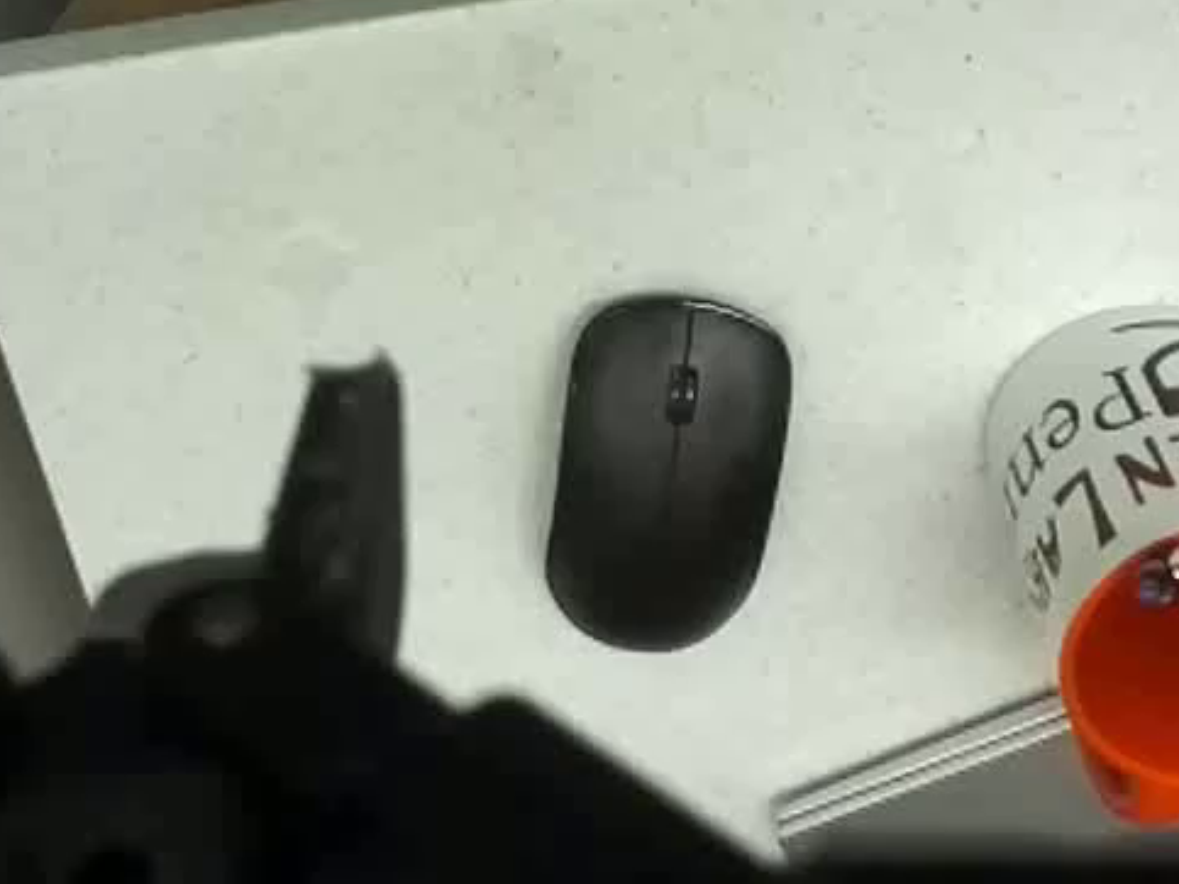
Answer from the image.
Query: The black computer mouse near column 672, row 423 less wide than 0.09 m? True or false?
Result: True.
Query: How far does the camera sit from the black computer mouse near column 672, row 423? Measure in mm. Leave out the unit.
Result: 492
